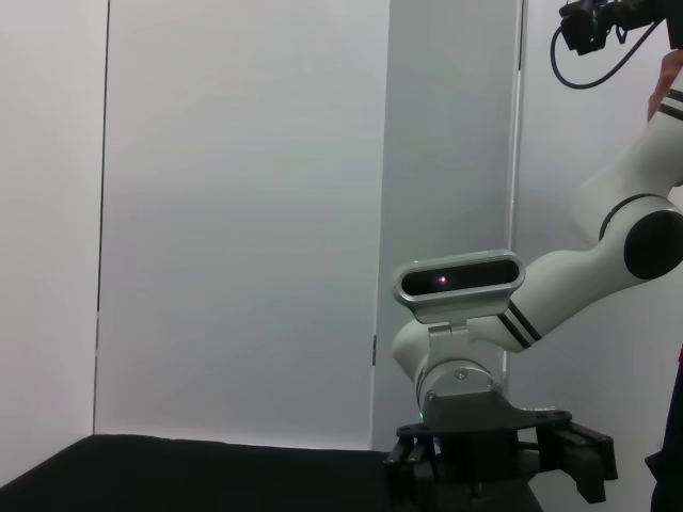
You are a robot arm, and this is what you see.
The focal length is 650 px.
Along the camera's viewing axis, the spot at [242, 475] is 0.792 meters out.
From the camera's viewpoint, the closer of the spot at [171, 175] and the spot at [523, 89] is the spot at [171, 175].
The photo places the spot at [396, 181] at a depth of 1.348 meters.
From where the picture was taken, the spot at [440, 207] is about 1.348 meters away.
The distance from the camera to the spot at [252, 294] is 0.916 meters.
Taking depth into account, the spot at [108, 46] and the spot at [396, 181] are 0.632 meters apart.
